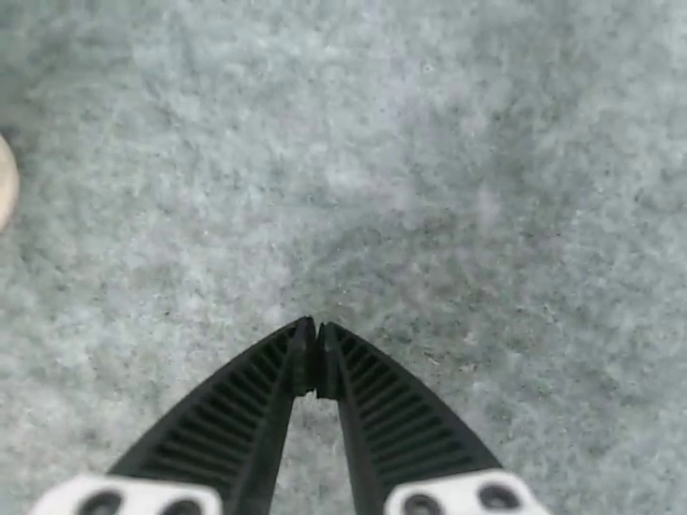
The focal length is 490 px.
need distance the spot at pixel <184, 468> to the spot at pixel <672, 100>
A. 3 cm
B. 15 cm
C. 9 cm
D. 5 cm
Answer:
B. 15 cm
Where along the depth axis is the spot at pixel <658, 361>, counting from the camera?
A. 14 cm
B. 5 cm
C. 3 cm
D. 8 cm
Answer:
A. 14 cm
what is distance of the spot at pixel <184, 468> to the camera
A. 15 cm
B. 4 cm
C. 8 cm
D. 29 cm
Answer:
C. 8 cm
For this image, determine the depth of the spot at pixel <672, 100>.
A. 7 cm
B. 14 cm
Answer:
B. 14 cm
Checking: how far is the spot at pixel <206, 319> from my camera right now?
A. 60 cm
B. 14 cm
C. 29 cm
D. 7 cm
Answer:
B. 14 cm
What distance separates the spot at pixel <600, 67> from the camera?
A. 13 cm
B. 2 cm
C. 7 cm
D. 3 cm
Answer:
A. 13 cm
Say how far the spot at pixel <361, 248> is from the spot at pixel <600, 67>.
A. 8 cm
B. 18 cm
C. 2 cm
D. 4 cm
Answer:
A. 8 cm
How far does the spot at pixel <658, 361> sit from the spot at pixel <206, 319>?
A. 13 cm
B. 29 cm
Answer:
A. 13 cm
